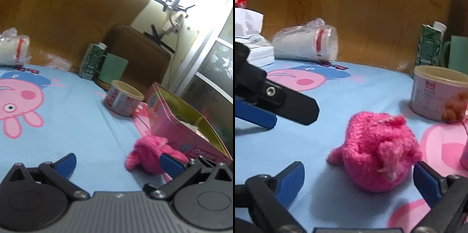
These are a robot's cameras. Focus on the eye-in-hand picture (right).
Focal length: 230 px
Question: Would you say pixel column 321, row 215 is behind the green carton at pixel column 430, row 43, depth-wise, from the camera's view?
Answer: Nope.

Question: Can you tell me whether the pink sock at pixel column 379, row 151 or the can at pixel column 440, row 93 is closer to the camera? Reply in plain English.
Answer: The pink sock at pixel column 379, row 151 and the can at pixel column 440, row 93 differ in depth, and the closer of them is the pink sock.

Question: Give me the depth of the green mug at pixel column 466, row 57. No need to be exact. Reply in plain English.
Answer: In camera coordinates, the green mug at pixel column 466, row 57 has a depth of 0.40 meters.

Question: At what distance from the camera does pixel column 314, row 92 appear? No need to be exact. Reply in plain English.
Answer: Pixel column 314, row 92 lies at roughly 0.34 meters from the camera.

Question: So is pixel column 410, row 190 further from the camera than 0.2 meters, would you say?
Answer: Nope.

Question: camera to pixel column 316, row 193 distance pls
No need to be exact. Reply in plain English.
Answer: Along the camera's viewing axis, pixel column 316, row 193 is 0.16 meters out.

Question: Say the depth of pixel column 433, row 102. No need to be exact. Reply in plain English.
Answer: The z-distance from the camera to pixel column 433, row 102 is 0.27 meters.

Question: Quick sanity check: pixel column 313, row 188 more than 0.4 meters out from the camera?
Answer: Nope.

